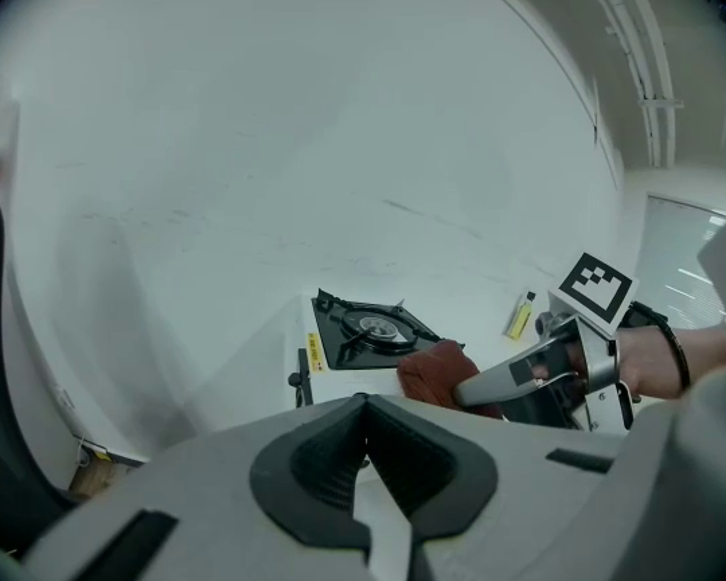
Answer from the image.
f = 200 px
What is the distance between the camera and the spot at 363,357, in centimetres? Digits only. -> 25.1
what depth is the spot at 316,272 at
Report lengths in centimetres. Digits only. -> 42.5
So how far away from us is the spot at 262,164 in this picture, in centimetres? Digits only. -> 32.3
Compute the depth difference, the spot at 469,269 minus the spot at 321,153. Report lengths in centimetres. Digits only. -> 21.9
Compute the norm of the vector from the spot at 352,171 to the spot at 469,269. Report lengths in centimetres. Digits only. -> 42.9
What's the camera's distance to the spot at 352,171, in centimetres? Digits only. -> 38.1
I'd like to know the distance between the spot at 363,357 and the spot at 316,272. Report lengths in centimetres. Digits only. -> 23.6
